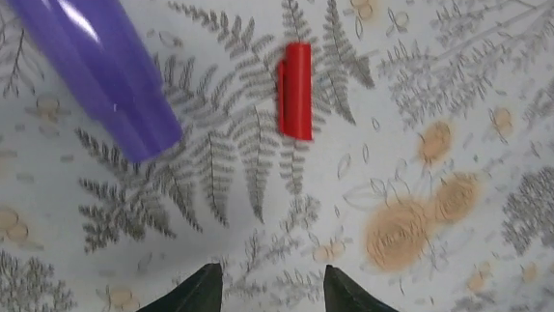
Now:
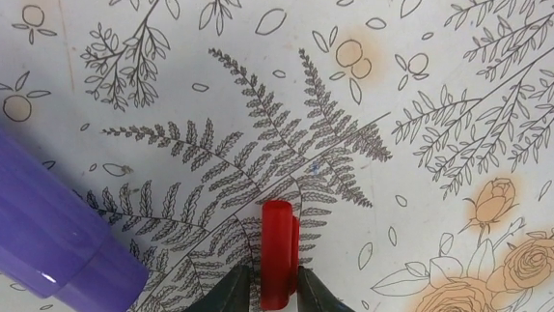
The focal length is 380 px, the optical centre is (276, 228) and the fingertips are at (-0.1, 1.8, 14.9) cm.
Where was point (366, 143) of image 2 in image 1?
[358, 70]
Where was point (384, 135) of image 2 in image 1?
[371, 67]
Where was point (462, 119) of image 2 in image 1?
[423, 69]
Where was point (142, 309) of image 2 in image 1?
[155, 179]
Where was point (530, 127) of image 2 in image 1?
[463, 88]
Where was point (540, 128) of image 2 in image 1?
[468, 91]
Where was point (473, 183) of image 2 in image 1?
[424, 122]
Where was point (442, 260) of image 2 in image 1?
[396, 182]
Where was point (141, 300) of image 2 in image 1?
[157, 169]
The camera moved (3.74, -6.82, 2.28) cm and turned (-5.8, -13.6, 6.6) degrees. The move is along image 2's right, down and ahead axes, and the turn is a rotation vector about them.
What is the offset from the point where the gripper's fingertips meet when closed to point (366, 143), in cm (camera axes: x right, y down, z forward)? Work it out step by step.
Same point in image 1: (358, 70)
Lens distortion: small
Corrected for the turn = (358, 70) rotated by (5.8, 13.6, -6.6) degrees = (442, -8)
Disparity in y = -8 - 143 = -151 px
Pixels from centre = -8 - 228 = -236 px
Depth = (focal length * move down - pixels from centre * move ahead) / disparity = (380 * (-6.82) - (-236) * 2.28) / (-151) = (-2591.6 - (-538.08)) / (-151) = -2053.52 / (-151) = 13.6 cm
Right of the camera = (x - centre x) * depth / focal length = (366 - 276) * 13.6 / 380 = 3.2 cm
Down from the camera = (y - centre y) * depth / focal length = (143 - 228) * 13.6 / 380 = -3.0 cm
Offset = (right, down, depth) - fingertips = (3.2, -3.0, 13.6) - (-0.1, 1.8, 14.9) = (3.3, -4.8, -1.3) cm
Would the fingertips close on that exact spot? no
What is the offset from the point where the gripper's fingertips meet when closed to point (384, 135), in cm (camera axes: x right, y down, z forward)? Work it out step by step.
Same point in image 1: (371, 67)
Lens distortion: small
Corrected for the turn = (371, 67) rotated by (5.8, 13.6, -6.6) degrees = (458, -15)
Disparity in y = -15 - 135 = -150 px
Pixels from centre = -15 - 228 = -243 px
Depth = (focal length * move down - pixels from centre * move ahead) / disparity = (380 * (-6.82) - (-243) * 2.28) / (-150) = (-2591.6 - (-554.04)) / (-150) = -2037.56 / (-150) = 13.6 cm
Right of the camera = (x - centre x) * depth / focal length = (384 - 276) * 13.6 / 380 = 3.9 cm
Down from the camera = (y - centre y) * depth / focal length = (135 - 228) * 13.6 / 380 = -3.3 cm
Offset = (right, down, depth) - fingertips = (3.9, -3.3, 13.6) - (-0.1, 1.8, 14.9) = (4.0, -5.1, -1.3) cm
Would the fingertips close on that exact spot? no
